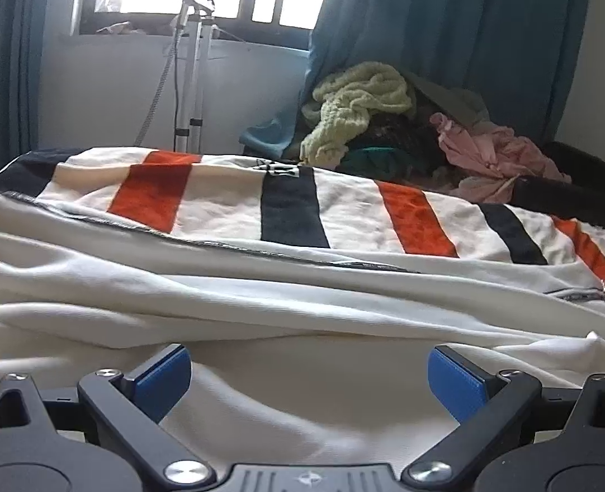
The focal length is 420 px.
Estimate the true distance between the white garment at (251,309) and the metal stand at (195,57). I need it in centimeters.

It's about 151.3 centimeters.

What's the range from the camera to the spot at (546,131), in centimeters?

Maybe 200.3 centimeters.

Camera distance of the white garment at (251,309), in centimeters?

33.0 centimeters from the camera.

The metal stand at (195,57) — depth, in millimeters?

About 1544 millimeters.

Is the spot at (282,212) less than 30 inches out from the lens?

yes

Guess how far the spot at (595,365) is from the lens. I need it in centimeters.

The spot at (595,365) sits about 37.4 centimeters away.

